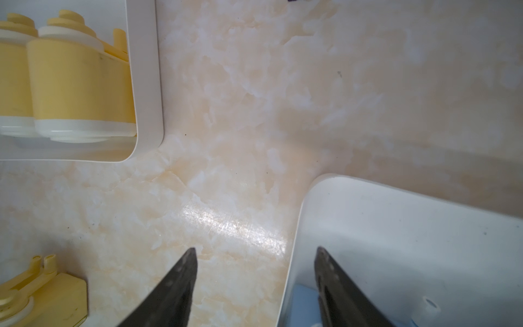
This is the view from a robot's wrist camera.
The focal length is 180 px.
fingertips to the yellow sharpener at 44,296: 30 centimeters.
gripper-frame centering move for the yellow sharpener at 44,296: Left 25 centimeters / down 15 centimeters.
